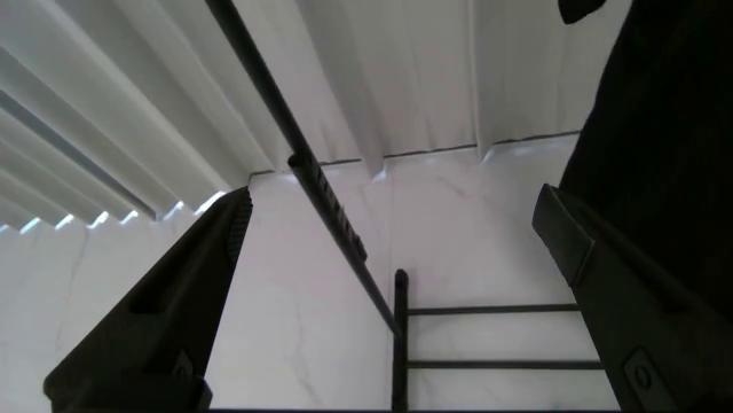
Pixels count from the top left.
Point column 207, row 67 appears at a camera distance of 1113 mm.
Point column 394, row 290 appears at a camera distance of 1118 mm.
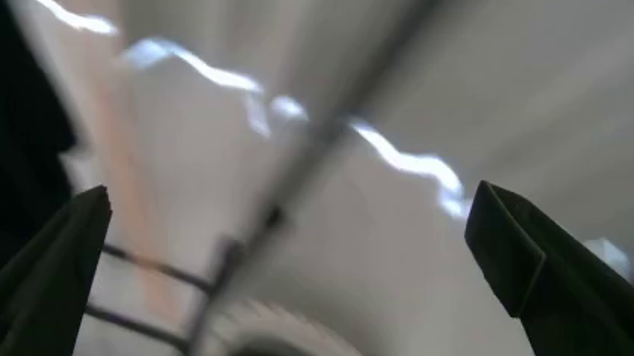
Point column 317, row 96 appears at a camera distance of 1287 mm.
Point column 229, row 128 appears at a camera distance of 1288 mm.
